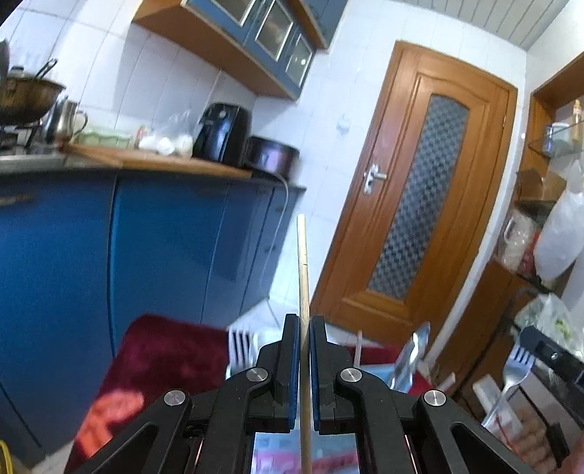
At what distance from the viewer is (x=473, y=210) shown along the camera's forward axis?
1298 mm

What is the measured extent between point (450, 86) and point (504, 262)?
3.528 ft

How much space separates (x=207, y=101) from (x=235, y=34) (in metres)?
0.50

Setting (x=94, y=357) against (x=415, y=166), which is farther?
(x=415, y=166)

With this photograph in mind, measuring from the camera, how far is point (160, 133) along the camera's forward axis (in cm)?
87.1

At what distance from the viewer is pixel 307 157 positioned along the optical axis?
160.9 cm

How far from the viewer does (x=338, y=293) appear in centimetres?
161.8

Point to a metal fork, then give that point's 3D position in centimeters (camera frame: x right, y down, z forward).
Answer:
(512,372), at (17.5, 10.6, 13.7)

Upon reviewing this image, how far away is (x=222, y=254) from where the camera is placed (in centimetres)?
103.5

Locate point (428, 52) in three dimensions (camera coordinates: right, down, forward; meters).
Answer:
(0.836, -1.192, 1.226)

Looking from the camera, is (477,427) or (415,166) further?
(415,166)

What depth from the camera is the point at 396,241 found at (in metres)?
1.48

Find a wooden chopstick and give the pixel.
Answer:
[303, 268]

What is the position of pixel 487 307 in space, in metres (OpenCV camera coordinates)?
(0.983, 0.343, 1.047)

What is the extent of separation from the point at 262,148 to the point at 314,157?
36.5 cm

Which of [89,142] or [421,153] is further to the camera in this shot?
[421,153]

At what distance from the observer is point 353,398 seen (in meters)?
0.07

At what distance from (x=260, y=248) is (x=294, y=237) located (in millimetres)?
362

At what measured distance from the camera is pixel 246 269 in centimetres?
130.7
